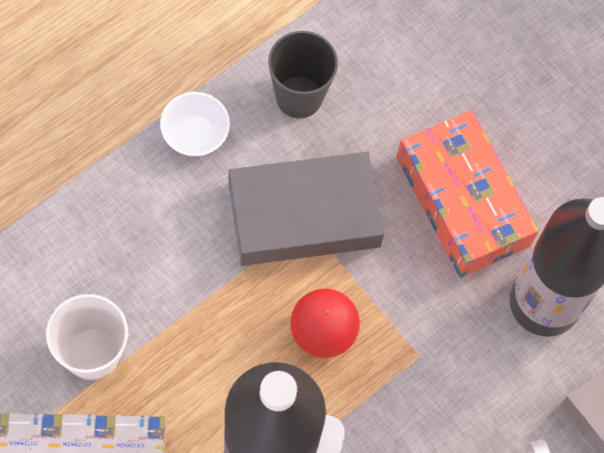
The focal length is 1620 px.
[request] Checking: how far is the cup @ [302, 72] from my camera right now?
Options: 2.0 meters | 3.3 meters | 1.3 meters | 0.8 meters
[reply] 2.0 meters
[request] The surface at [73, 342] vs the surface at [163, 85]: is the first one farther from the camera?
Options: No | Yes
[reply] No
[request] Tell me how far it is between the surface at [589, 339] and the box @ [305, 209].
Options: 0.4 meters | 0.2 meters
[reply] 0.4 meters
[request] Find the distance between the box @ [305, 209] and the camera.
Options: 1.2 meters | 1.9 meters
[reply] 1.9 meters
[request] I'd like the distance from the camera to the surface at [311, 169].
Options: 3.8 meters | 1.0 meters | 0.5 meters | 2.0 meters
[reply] 2.0 meters
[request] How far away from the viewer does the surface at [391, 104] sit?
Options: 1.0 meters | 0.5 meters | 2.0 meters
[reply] 2.0 meters
